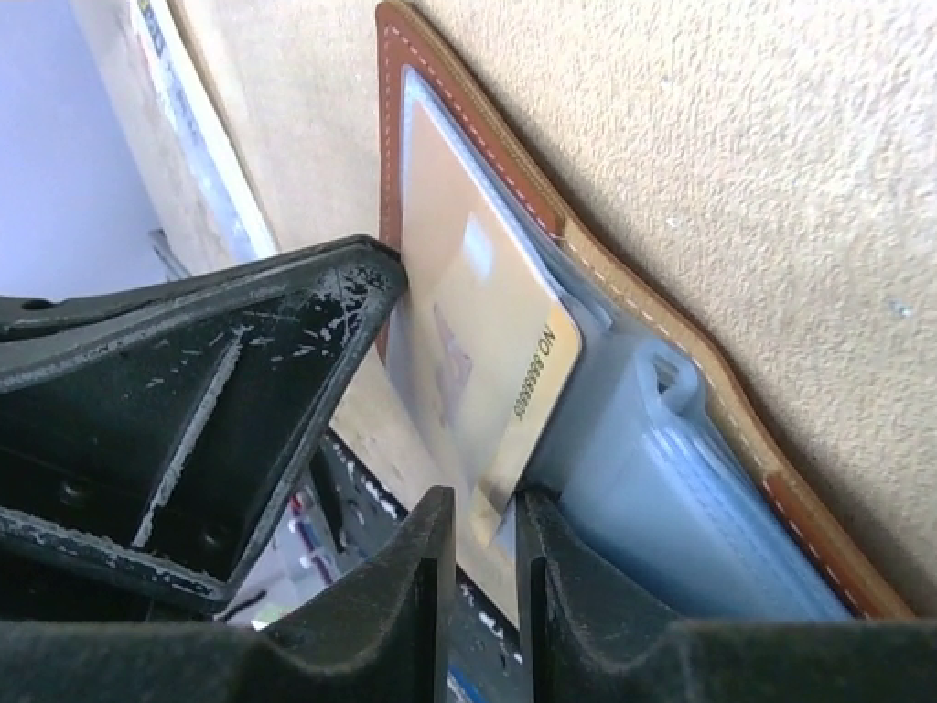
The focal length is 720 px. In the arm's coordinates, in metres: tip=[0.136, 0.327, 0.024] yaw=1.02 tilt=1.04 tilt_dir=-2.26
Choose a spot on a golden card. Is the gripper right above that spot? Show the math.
Golden card: pixel (474, 343)
Spot straight below the gripper: (503, 492)
Offset right in the image ≈ -0.012 m
Offset up in the image ≈ 0.031 m
Image right, in the arm's axes = (cos(yaw), sin(yaw)) = (cos(1.02), sin(1.02)) = (0.523, 0.852)
Image up, in the arm's axes = (-sin(yaw), cos(yaw)) = (-0.852, 0.523)
Move = offset right × image right + offset up × image up = -0.012 × (0.523, 0.852) + 0.031 × (-0.852, 0.523) = (-0.033, 0.006) m
Target = tip + move = (0.136, 0.327) + (-0.033, 0.006) = (0.103, 0.333) m
Length of the move = √((-0.033)² + 0.006²) = 0.034 m
Lined up (within 0.02 m)? 0.034 ≥ 0.02, so no
